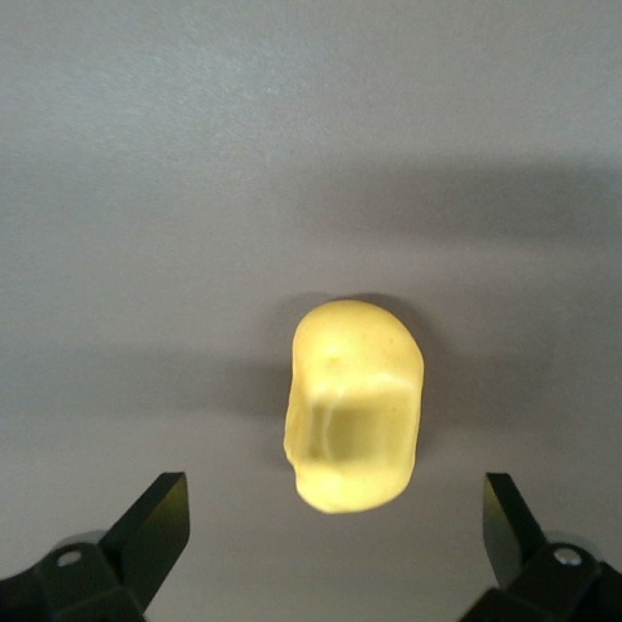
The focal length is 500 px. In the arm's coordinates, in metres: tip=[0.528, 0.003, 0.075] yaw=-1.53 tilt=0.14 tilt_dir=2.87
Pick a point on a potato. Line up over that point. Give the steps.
Potato: pixel (353, 403)
Where the gripper would land: (341, 478)
Offset right in the picture ≈ 0.005 m
Offset up in the picture ≈ 0.029 m
Picture right, in the arm's axes = (cos(yaw), sin(yaw)) = (cos(-1.53), sin(-1.53)) = (0.041, -0.999)
Picture up, in the arm's axes = (-sin(yaw), cos(yaw)) = (0.999, 0.041)
Move = offset right × picture right + offset up × picture up = 0.005 × (0.041, -0.999) + 0.029 × (0.999, 0.041) = (0.029, -0.004) m
Goal = tip + move = (0.528, 0.003) + (0.029, -0.004) = (0.557, -0.001) m
Length of the move = √(0.029² + (-0.004)²) = 0.029 m
Already lined up (within 0.02 m)? 0.029 ≥ 0.02, so no
